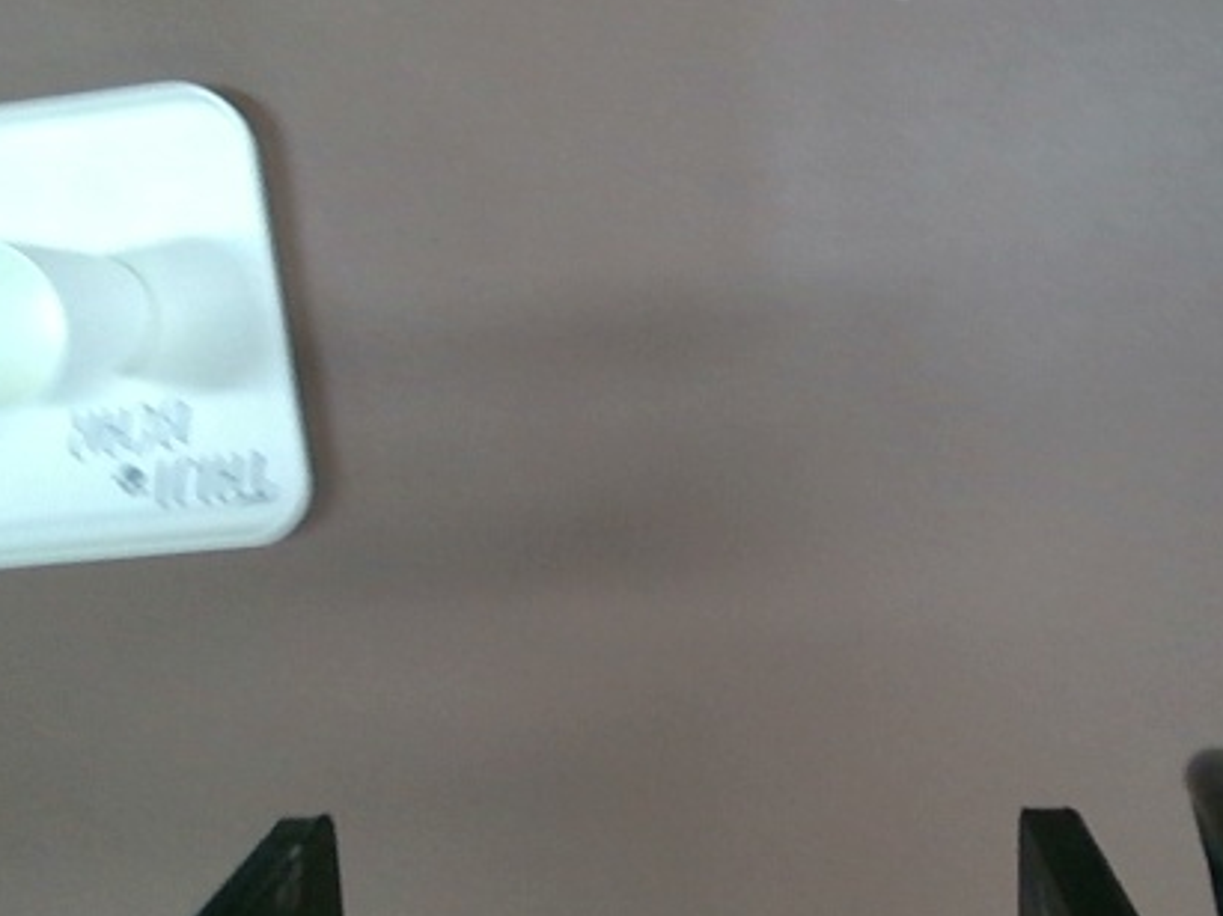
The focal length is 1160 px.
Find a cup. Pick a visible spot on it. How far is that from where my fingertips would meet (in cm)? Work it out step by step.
Where the fingertips would meet: at (678, 828), depth ≈ 16.4 cm
Cup: at (10, 328), depth ≈ 48.6 cm
Forward = object depth − fingertip depth = 48.6 − 16.4 = 32.2 cm
Right of the fingertips ≈ -30.6 cm
Down from the fingertips ≈ -9.4 cm
Straight-line distance = √(forward² + right² + down²) = √(32.2² + (-30.6)² + (-9.4)²) = 45.4 cm
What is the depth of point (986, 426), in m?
0.531
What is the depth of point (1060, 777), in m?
0.554
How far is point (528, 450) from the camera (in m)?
0.553
